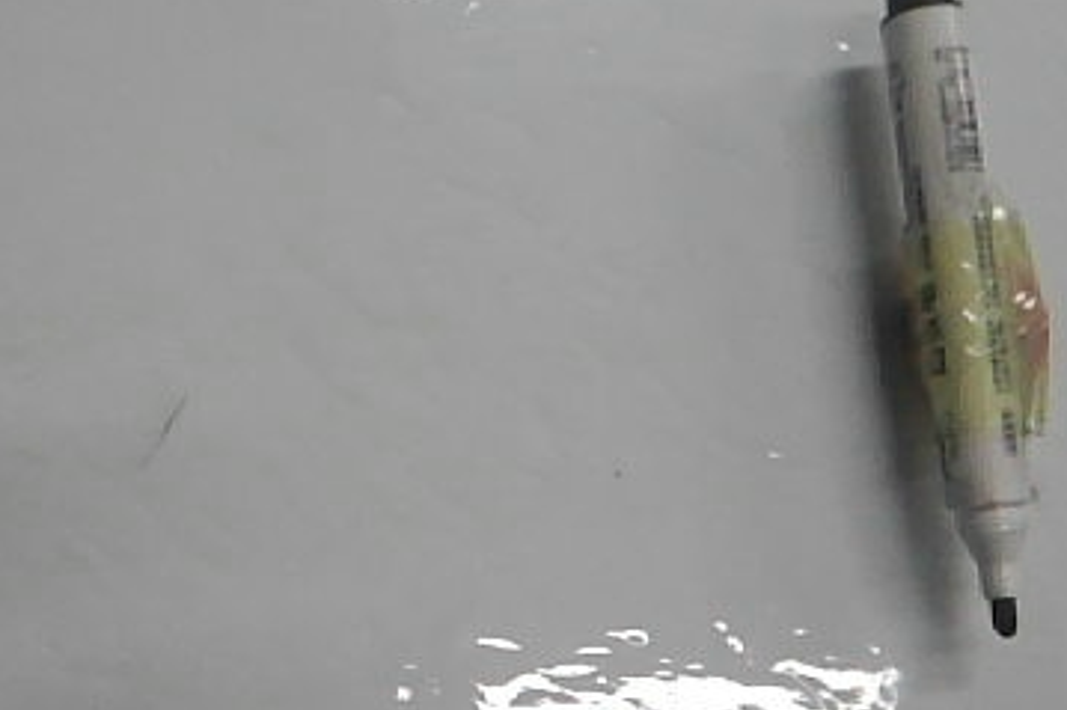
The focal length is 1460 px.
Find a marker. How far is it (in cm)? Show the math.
Pixel: (979, 319)
Edges: (909, 317), (1037, 290)
Span in pixels = √((1037 − 909)² + (317 − 290)²) = 131 px
Physical span ≈ 2.5 cm
Distance from the camera = focal length × physical span / span in pixels = 1460 × 2.5 / 131 = 27.9 cm
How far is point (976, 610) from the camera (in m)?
0.300
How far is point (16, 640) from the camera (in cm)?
28.8
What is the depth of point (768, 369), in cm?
30.3
